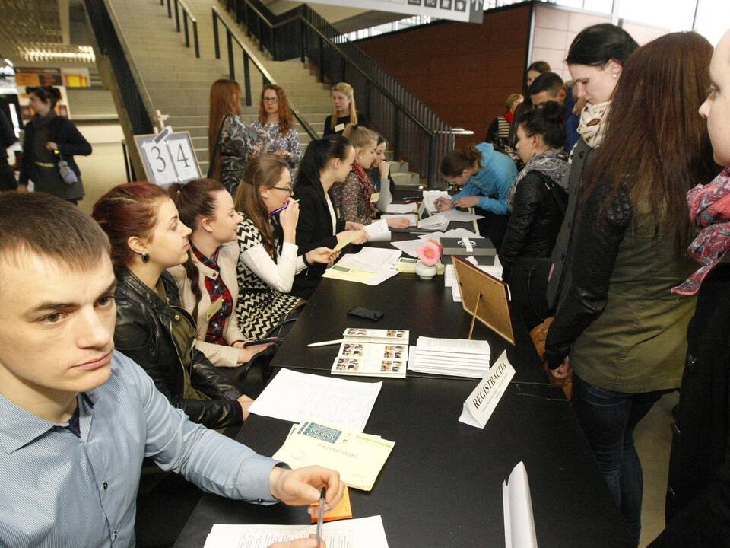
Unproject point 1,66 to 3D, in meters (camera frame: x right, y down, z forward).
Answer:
(-13.78, -7.87, 17.83)

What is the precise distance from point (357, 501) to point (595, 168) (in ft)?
3.31

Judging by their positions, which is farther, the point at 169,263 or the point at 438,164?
the point at 438,164

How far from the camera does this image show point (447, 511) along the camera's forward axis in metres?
0.87

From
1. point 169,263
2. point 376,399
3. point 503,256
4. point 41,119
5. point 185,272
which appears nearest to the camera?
point 376,399

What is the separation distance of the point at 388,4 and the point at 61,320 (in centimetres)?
421

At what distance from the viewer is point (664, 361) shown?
50.4 inches

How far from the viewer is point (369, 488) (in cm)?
91

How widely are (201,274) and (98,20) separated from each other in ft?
22.5

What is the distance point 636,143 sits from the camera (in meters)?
1.15

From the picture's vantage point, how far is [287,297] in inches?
101

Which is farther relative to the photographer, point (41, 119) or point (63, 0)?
point (63, 0)

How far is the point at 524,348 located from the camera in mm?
1500

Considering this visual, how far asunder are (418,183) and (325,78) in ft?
11.0

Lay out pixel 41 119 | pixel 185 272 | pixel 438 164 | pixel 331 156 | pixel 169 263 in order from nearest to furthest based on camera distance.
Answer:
pixel 169 263
pixel 185 272
pixel 331 156
pixel 41 119
pixel 438 164

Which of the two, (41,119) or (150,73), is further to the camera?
(150,73)

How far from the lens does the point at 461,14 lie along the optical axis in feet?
14.9

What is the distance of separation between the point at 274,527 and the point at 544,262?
171 centimetres

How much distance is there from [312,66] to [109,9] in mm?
3690

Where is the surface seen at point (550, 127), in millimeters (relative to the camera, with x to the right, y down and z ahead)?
(981, -772, 2421)

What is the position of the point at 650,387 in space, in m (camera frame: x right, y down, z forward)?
(0.81, 0.32, 1.30)

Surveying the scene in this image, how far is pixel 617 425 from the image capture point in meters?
1.39

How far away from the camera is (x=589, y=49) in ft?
5.26
